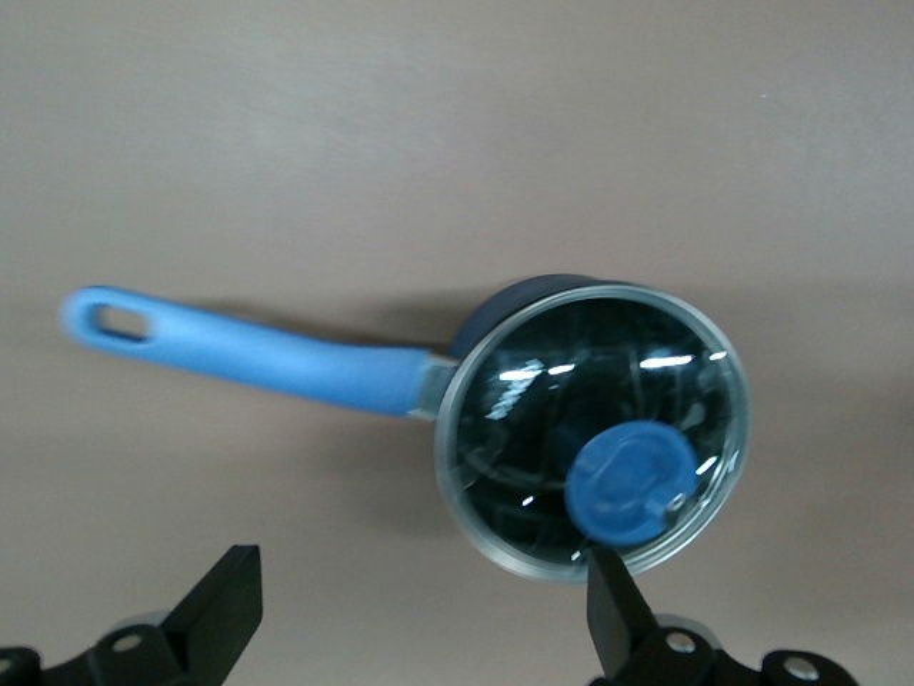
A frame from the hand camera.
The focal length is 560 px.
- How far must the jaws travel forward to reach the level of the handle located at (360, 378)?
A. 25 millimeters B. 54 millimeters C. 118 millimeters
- C. 118 millimeters
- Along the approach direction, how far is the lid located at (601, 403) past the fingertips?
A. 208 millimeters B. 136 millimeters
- B. 136 millimeters
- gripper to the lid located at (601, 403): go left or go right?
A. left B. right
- B. right
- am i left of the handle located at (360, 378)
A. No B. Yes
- A. No
